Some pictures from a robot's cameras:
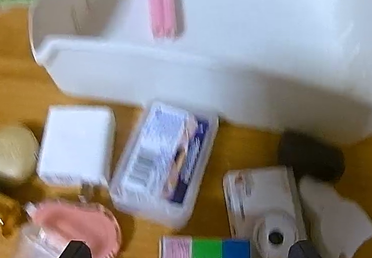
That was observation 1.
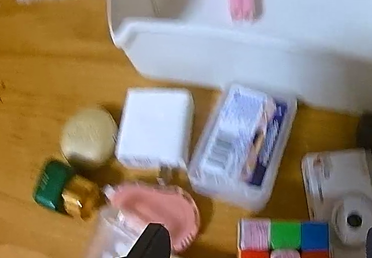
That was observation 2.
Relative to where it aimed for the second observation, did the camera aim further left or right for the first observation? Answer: right
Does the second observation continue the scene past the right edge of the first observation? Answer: no
